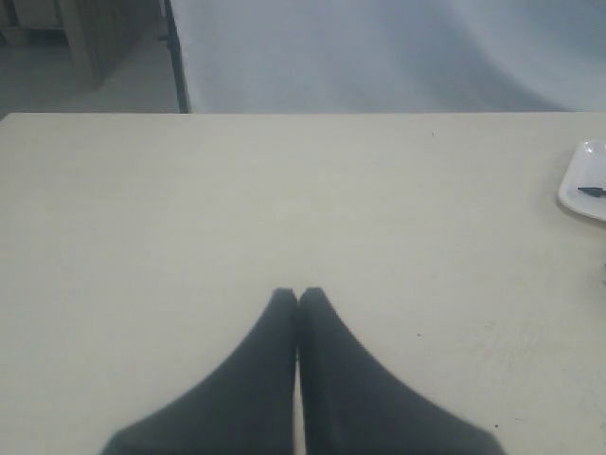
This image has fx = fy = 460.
1. What is the distance between the camera and the surface at (408, 106)? A rough figure will do.
817 millimetres
2. Estimate the camera's range to the surface at (328, 55). A rough figure will do.
768 millimetres
3. For this image, is the surface at (544, 409) less than 510 millimetres away from the camera?
yes
4. From the camera, how far is the surface at (520, 182)? A rough figure will do.
517 millimetres
5. What's the range from the camera to the surface at (348, 245)? A rough figure will do.
424 millimetres
6. Which is at a greater distance from the camera, the surface at (276, 115) or the surface at (187, 373)?
the surface at (276, 115)
